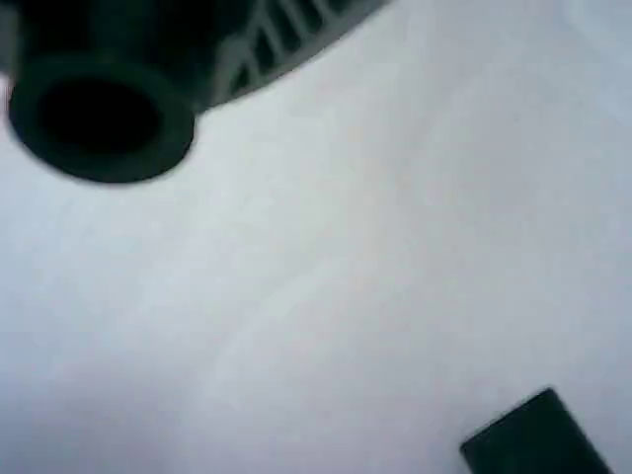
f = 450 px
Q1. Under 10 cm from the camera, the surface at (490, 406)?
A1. no

